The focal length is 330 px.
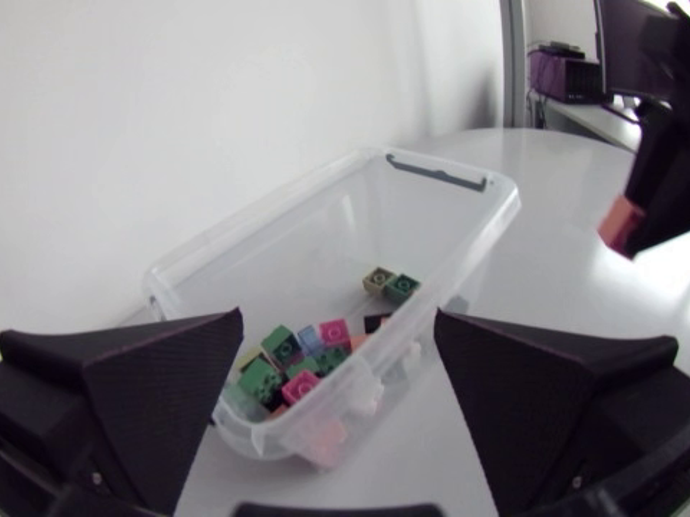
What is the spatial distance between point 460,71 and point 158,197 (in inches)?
40.55

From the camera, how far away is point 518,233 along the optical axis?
467mm

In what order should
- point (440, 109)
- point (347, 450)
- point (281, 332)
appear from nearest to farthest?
point (347, 450), point (281, 332), point (440, 109)

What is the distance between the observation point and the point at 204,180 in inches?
19.00

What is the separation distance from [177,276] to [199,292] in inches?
1.00

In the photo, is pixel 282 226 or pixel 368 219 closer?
pixel 282 226

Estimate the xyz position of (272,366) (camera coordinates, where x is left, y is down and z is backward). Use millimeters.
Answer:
(71, 108, -305)

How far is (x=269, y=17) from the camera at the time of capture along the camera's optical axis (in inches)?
17.17

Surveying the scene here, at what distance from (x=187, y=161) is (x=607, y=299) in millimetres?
643

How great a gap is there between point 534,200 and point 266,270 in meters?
0.499

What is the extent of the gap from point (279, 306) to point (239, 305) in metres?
0.051

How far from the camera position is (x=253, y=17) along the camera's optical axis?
417mm

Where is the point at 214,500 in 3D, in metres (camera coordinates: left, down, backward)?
(0.121, 0.236, -0.231)

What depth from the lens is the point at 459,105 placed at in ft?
3.327

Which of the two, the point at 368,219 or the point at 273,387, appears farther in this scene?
the point at 368,219

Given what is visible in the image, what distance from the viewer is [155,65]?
346 mm

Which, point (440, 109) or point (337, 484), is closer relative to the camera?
point (337, 484)

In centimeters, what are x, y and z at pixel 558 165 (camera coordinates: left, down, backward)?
(-50.1, -20.6, -62.1)

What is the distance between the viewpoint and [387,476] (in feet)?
0.797

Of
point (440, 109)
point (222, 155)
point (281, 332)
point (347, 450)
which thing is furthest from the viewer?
point (440, 109)

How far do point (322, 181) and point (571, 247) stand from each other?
39.1 centimetres

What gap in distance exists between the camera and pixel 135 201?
40.7 cm

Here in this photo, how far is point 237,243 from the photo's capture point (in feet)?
0.899
